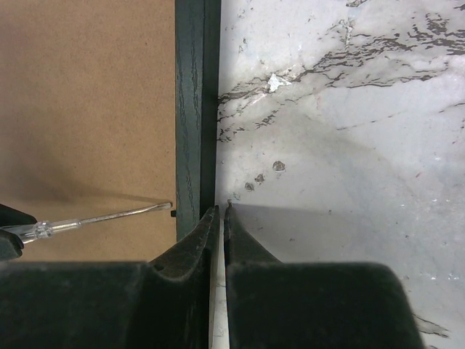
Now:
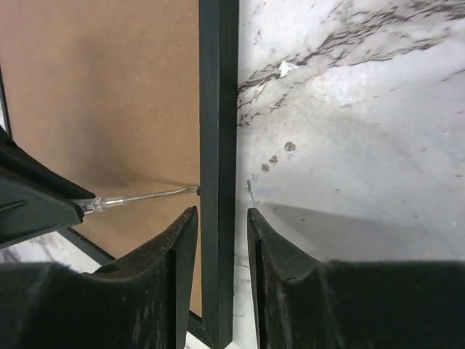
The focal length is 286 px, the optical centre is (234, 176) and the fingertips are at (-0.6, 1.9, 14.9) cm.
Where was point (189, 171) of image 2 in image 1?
[160, 190]
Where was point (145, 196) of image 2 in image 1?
[106, 217]
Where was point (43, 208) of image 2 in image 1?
out of view
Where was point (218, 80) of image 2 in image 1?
[200, 89]
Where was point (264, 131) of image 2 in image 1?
[248, 148]
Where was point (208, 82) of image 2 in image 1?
[186, 92]
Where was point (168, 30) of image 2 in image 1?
[128, 24]
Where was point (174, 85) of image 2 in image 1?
[137, 90]
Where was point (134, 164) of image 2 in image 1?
[82, 179]
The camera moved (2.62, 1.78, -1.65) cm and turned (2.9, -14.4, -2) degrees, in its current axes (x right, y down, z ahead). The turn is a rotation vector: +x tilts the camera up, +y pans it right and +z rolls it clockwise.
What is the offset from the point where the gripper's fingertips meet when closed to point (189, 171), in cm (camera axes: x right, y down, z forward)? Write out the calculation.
Same point in image 1: (160, 190)
Lens distortion: small
Without the rotation = (160, 190) rotated by (-2.9, 14.4, 2) degrees = (233, 203)
Disparity in x = 233 - 189 = 44 px
Pixels from centre = 233 - 234 = -1 px
Depth = (focal length * move right - pixels from centre * move ahead) / disparity = (286 * 2.62 - (-1) * (-1.65)) / 44 = (749.32 - 1.65) / 44 = 747.67 / 44 = 17.0 cm
Right of the camera = (x - centre x) * depth / focal length = (189 - 234) * 17.0 / 286 = -2.7 cm
Down from the camera = (y - centre y) * depth / focal length = (171 - 176) * 17.0 / 286 = -0.3 cm
From the fingertips = (right, down, depth) - fingertips = (-2.7, -0.3, 17.0) - (-0.6, 1.9, 14.9) = (-2.1, -2.2, 2.1) cm
Between the fingers? no
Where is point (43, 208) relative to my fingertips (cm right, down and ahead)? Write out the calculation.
Same point in image 1: out of view, so can't triangulate
Depth ≈ 17.9 cm
Right of the camera ≈ -12.2 cm
Down from the camera ≈ 2.0 cm
From the fingertips = (right, down, depth) - fingertips = (-12.2, 2.0, 17.9) - (-0.6, 1.9, 14.9) = (-11.6, 0.1, 3.0) cm
Between the fingers? no
